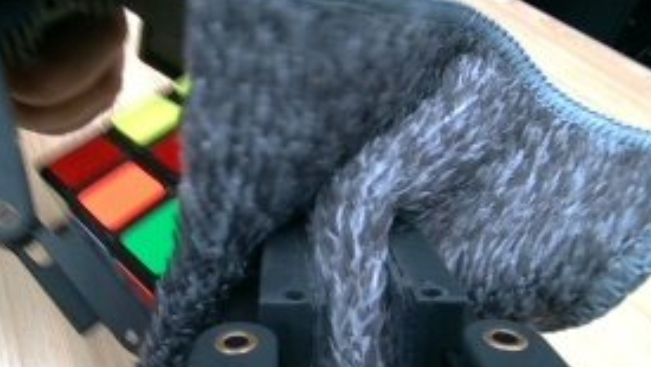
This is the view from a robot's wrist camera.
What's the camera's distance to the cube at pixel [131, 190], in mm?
117 mm
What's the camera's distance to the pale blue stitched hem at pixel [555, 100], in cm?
9.4 cm
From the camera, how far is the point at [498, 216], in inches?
3.6 in
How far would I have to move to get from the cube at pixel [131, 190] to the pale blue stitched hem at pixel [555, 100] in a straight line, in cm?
9.0 cm
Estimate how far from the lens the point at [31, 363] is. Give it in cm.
19.7 cm
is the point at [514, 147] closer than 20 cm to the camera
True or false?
true
